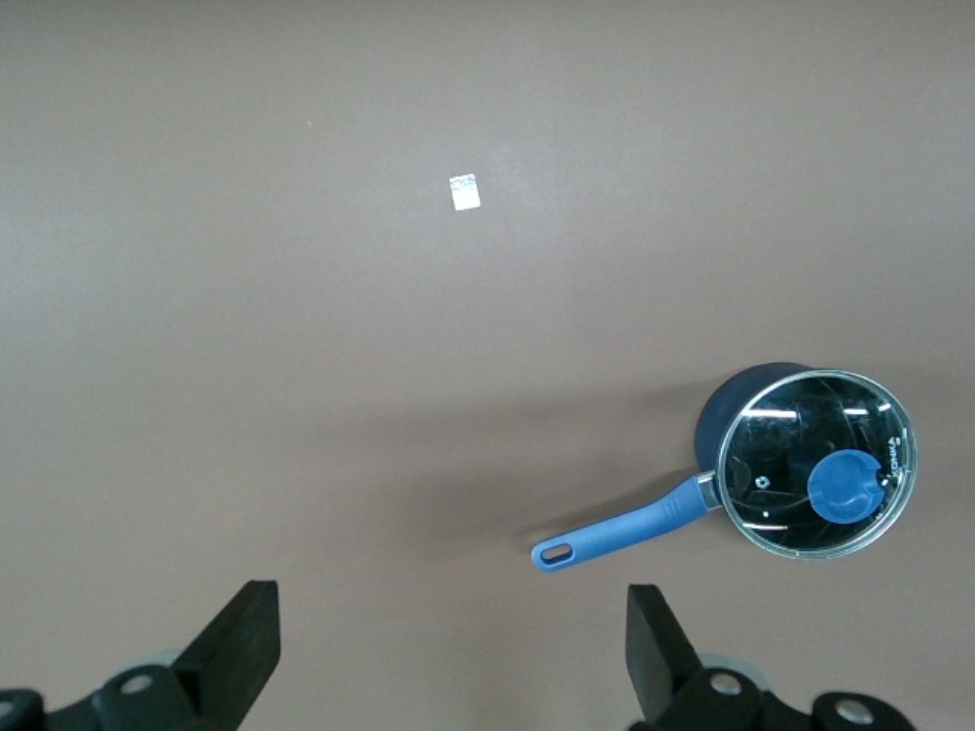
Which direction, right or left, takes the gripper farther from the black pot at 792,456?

left

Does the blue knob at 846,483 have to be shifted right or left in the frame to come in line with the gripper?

left

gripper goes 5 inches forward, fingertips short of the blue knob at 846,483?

yes

